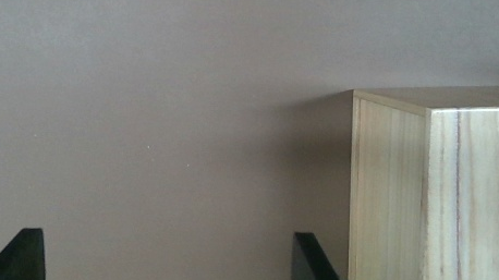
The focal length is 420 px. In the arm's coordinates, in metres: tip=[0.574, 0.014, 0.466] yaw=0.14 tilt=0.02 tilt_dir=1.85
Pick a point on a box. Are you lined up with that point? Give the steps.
Box: at (448, 203)
Spot straight below the gripper: (190, 117)
Error right in the image ≈ 0.268 m
Error up in the image ≈ -0.068 m
Image right, in the arm's axes = (cos(yaw), sin(yaw)) = (cos(0.14), sin(0.14)) = (0.990, 0.140)
Image up, in the arm's axes = (-sin(yaw), cos(yaw)) = (-0.140, 0.990)
Move = error right × image right + error up × image up = 0.268 × (0.990, 0.140) + (-0.068) × (-0.140, 0.990) = (0.275, -0.030) m
Goal = tip + move = (0.574, 0.014) + (0.275, -0.030) = (0.849, -0.016) m
Length of the move = √(0.275² + (-0.030)²) = 0.277 m
Lined up (within 0.02 m)? 0.277 ≥ 0.02, so no
